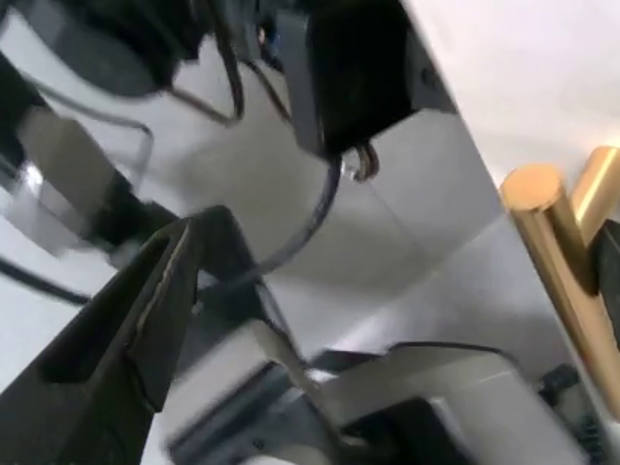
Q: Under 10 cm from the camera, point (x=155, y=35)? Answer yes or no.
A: no
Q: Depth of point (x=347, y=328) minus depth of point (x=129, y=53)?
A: 75.2 cm
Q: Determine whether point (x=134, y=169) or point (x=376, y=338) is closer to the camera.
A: point (x=134, y=169)
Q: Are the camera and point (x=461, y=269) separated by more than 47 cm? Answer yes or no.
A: yes
